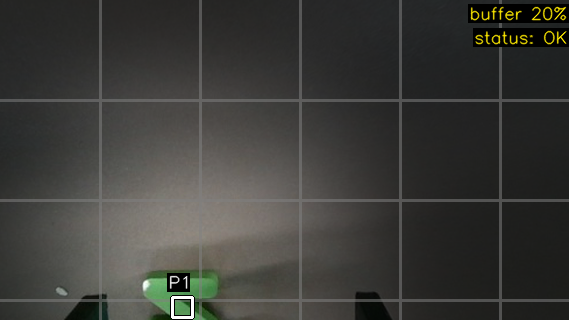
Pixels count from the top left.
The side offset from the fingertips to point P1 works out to 2.2 centimetres to the left.
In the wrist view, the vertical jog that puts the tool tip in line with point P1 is 1.4 centimetres down.
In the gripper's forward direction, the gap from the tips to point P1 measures 2.4 centimetres.
